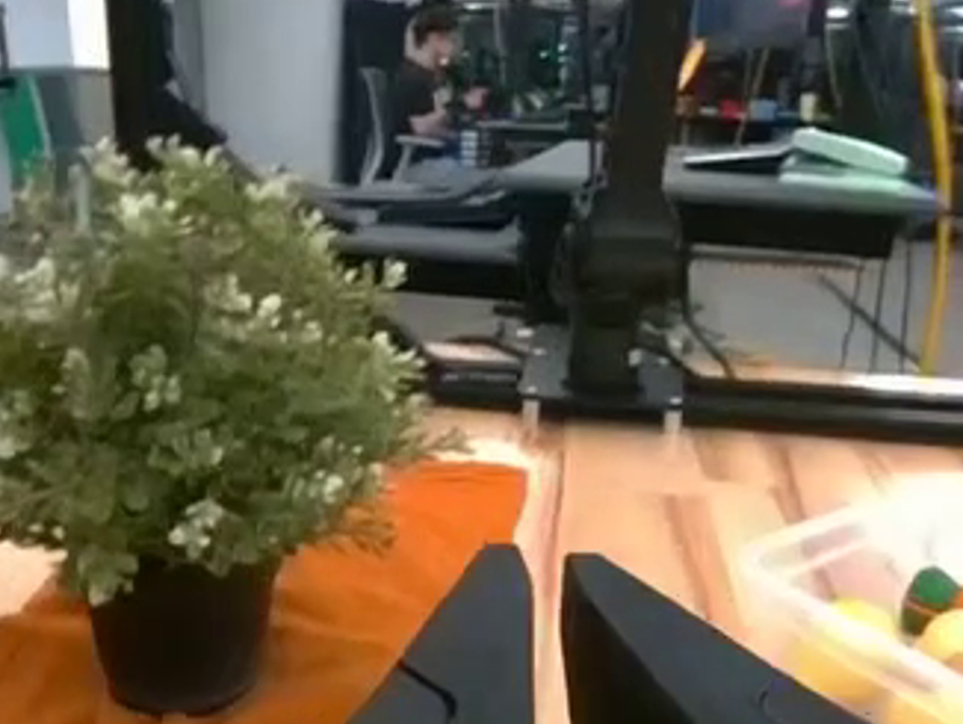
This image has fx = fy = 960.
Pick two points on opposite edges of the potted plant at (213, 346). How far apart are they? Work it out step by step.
True size ≈ 14.6 cm
Opposite edges: (44, 548), (320, 220)
Size in pixels = √((320 − 44)² + (548 − 220)²) = 429 px
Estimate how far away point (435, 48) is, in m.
4.90
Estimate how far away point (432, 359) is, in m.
0.80
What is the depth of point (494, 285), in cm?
108.2
